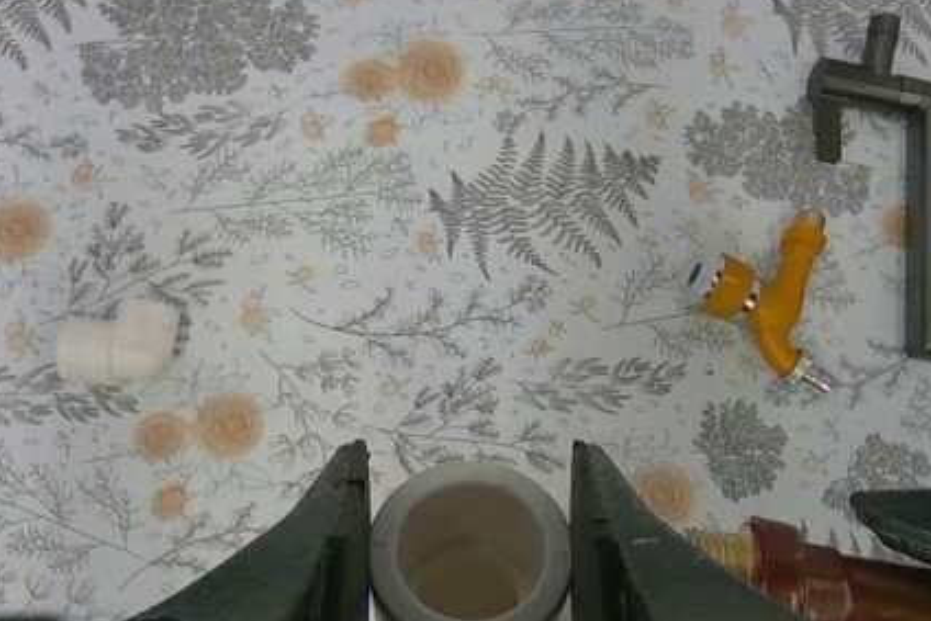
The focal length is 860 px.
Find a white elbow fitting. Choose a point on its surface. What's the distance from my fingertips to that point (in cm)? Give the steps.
Where the fingertips would meet: pixel (480, 474), depth ≈ 14.9 cm
White elbow fitting: pixel (124, 347), depth ≈ 48.0 cm
Ahead = object depth - fingertip depth = 48.0 - 14.9 = 33.1 cm
Right of the fingertips ≈ -20.4 cm
Down from the fingertips ≈ -2.7 cm
Straight-line distance = √(ahead² + right² + down²) = √(33.1² + (-20.4)² + (-2.7)²) = 39.0 cm
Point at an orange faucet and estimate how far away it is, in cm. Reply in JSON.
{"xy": [725, 290], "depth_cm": 51.4}
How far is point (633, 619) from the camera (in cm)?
8.6
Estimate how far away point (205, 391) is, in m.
0.511
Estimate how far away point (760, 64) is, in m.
0.592
